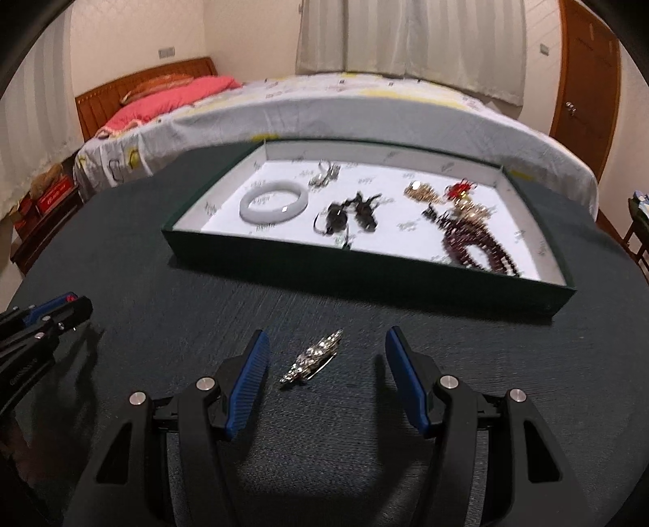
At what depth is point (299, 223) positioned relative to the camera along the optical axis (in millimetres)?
215

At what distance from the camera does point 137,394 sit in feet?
0.194

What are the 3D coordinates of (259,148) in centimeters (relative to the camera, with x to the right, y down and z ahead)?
(-9.2, -16.9, 29.8)

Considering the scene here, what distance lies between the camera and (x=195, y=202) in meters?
0.206

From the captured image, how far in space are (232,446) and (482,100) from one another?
2.077 meters

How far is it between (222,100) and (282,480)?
1.017m

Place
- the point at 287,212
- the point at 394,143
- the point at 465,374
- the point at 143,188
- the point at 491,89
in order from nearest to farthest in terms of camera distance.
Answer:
the point at 465,374 → the point at 287,212 → the point at 394,143 → the point at 143,188 → the point at 491,89

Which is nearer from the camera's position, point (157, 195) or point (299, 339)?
point (299, 339)

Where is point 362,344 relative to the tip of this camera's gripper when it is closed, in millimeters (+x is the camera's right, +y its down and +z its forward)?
(19, 5, 9)

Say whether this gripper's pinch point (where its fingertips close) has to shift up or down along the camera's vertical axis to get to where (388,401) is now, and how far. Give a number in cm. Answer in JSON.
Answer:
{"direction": "down", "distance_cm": 3.1}

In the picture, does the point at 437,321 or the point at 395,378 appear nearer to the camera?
the point at 395,378

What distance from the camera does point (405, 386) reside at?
0.275ft

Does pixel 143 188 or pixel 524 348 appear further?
pixel 143 188

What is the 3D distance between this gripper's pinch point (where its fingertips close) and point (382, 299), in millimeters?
49

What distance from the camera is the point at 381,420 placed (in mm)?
107

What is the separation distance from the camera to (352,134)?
1.458ft

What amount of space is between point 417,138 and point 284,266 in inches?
16.32

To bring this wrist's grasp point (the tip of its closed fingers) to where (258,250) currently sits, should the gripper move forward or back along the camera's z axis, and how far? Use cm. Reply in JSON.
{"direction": "forward", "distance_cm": 2.6}

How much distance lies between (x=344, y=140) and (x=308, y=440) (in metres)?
0.312

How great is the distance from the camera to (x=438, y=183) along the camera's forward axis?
26.3 cm

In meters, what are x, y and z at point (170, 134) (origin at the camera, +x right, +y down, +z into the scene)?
(-0.463, -0.407, 0.537)

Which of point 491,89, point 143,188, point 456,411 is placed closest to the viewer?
point 456,411

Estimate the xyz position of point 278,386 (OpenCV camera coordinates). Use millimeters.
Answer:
(-26, 61, 122)

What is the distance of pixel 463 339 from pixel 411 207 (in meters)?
0.142

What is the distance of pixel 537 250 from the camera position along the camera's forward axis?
169mm

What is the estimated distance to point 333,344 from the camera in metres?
0.133

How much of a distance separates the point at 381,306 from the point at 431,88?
135.5 cm
